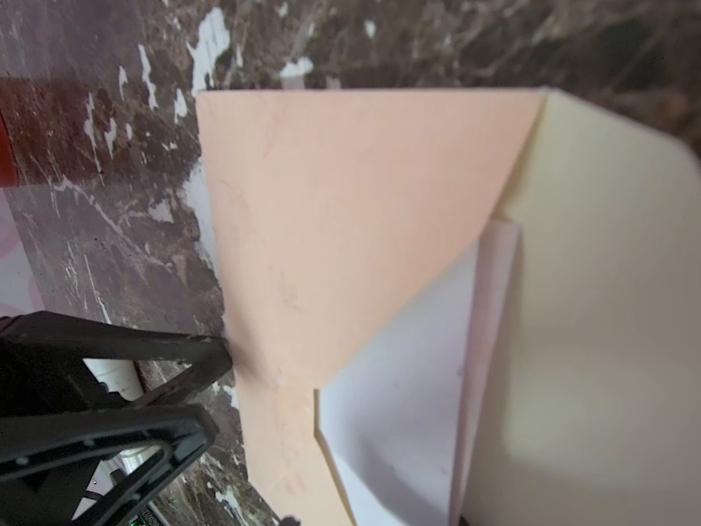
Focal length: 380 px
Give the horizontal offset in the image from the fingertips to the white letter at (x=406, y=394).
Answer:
1.0 centimeters right
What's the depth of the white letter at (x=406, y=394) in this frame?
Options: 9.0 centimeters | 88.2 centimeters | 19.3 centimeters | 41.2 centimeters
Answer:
9.0 centimeters
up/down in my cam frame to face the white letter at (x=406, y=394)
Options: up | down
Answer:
up
